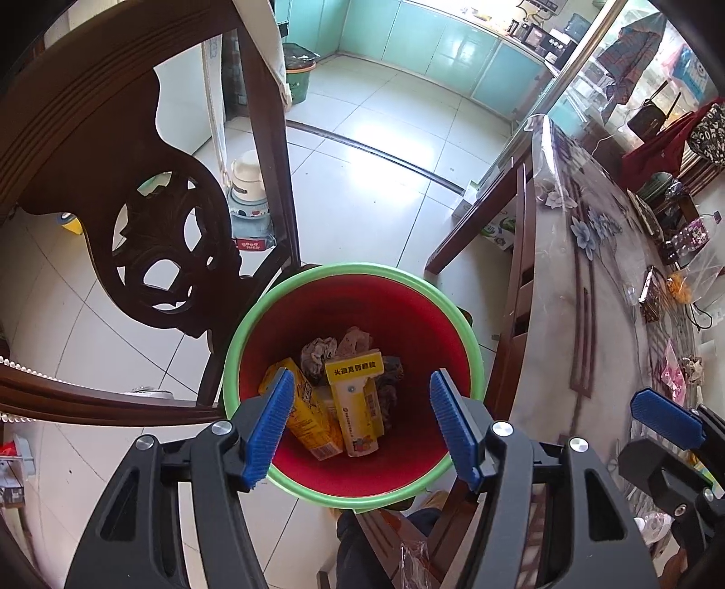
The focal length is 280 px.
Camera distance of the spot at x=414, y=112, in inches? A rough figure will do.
It's 60 in away.

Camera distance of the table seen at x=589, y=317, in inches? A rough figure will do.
It's 9 in away.

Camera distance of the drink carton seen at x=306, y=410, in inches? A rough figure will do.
It's 12 in away.

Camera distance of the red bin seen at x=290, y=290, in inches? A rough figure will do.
It's 10 in away.

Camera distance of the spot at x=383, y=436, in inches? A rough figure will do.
It's 15 in away.

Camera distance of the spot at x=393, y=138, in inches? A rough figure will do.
It's 54 in away.

